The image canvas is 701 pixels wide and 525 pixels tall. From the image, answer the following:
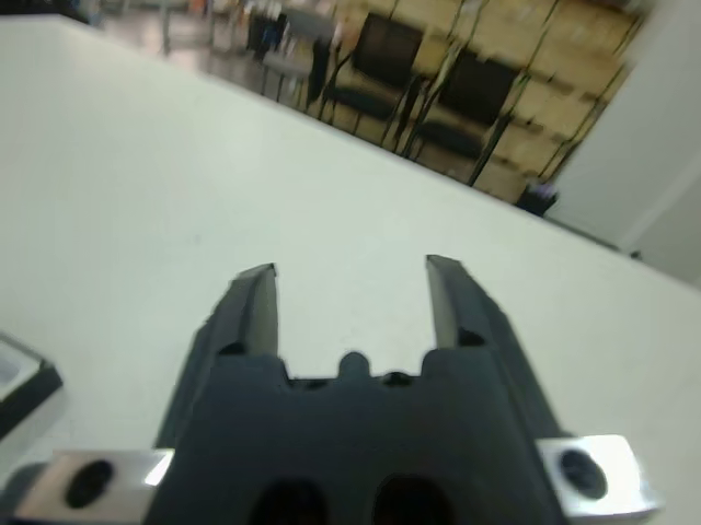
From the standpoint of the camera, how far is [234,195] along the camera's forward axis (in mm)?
347

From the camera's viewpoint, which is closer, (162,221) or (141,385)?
(141,385)

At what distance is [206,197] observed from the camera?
331mm

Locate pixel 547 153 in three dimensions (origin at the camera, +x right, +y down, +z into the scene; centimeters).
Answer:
(136.2, -93.5, 238.7)

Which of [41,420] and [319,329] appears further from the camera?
[319,329]

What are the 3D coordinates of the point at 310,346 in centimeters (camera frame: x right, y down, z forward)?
(-3.7, 4.8, 23.5)

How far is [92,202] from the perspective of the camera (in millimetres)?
277

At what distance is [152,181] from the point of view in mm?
324

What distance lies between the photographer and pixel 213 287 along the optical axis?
24.9 centimetres

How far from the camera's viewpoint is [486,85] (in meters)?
2.132

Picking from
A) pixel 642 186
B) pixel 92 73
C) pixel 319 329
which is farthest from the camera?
pixel 642 186

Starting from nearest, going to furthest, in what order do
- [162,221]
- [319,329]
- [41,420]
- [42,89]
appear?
[41,420] → [319,329] → [162,221] → [42,89]

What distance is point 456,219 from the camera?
0.465m

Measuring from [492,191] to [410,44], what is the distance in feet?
3.937

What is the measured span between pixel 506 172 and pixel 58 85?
2631 millimetres

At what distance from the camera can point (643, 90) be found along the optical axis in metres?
2.034

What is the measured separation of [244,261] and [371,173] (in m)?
0.291

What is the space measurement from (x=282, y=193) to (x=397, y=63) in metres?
2.286

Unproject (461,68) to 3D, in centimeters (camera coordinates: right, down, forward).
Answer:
(65.4, -139.7, 212.9)

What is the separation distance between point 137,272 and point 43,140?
225mm

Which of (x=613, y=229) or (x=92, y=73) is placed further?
(x=613, y=229)

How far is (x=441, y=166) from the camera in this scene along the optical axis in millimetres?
2547

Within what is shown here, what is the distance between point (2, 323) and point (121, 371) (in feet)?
0.253
